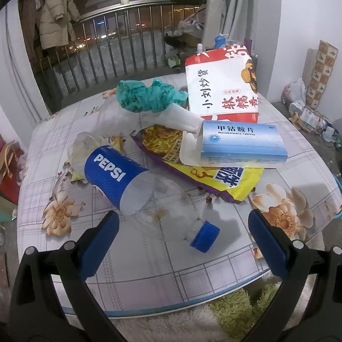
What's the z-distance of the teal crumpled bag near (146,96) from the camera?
roughly 250 mm
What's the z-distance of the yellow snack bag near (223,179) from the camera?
roughly 210 mm
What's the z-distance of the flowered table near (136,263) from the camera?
roughly 169 mm
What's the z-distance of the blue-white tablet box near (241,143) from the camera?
roughly 217 mm
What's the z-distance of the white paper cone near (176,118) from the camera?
roughly 263 mm
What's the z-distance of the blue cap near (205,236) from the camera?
roughly 142 mm
